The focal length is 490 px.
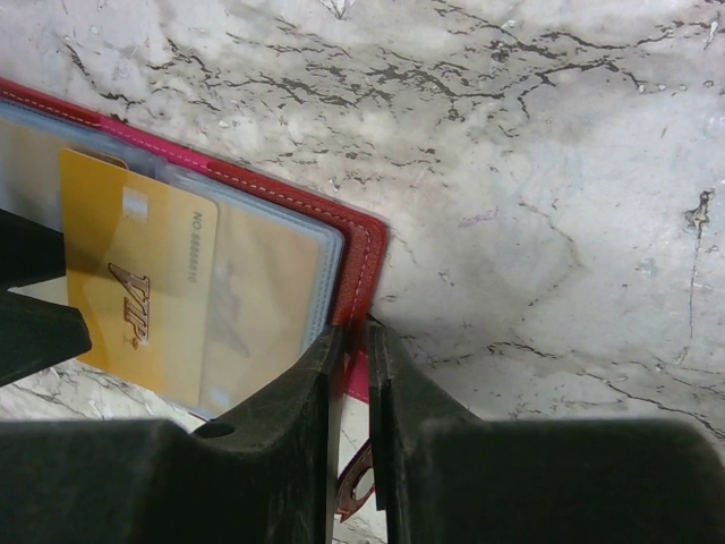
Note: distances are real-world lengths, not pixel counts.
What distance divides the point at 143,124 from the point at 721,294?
0.17 meters

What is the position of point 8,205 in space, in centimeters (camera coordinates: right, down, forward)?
(-12.6, -2.4, 17.7)

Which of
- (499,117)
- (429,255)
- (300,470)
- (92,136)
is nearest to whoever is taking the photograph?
(300,470)

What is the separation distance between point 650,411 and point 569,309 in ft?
0.12

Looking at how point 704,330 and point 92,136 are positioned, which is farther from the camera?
point 92,136

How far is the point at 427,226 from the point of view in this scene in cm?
13.3

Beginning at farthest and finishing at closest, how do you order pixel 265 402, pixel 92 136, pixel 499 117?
pixel 92 136, pixel 499 117, pixel 265 402

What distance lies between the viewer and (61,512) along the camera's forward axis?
3.1 centimetres

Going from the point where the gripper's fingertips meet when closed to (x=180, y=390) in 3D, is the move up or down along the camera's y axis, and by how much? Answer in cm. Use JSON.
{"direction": "down", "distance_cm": 2.5}

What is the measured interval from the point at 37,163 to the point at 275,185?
8.5 cm

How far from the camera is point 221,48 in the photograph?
136mm

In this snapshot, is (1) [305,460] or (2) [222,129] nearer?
(1) [305,460]

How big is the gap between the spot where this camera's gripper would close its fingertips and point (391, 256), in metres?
0.03

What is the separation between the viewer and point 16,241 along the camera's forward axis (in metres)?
0.16

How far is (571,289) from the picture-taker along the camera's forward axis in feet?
0.41

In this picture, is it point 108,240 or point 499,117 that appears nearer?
point 499,117

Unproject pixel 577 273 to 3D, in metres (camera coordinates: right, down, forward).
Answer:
(0.055, 0.000, 0.122)

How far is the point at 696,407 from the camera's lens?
0.12 m

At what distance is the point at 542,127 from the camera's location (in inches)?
4.43

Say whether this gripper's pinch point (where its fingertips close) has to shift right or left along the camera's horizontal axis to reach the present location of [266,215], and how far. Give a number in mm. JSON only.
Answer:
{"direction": "left", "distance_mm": 26}

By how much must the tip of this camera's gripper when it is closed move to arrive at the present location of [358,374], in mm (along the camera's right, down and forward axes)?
(0, 13, 7)

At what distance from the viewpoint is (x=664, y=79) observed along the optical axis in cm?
10.0

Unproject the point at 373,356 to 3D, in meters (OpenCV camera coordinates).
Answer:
(0.003, 0.021, 0.124)

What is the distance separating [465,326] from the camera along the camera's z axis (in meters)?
0.14

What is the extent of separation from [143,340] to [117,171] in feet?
0.20

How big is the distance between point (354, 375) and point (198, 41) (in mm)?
108

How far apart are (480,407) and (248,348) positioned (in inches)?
3.03
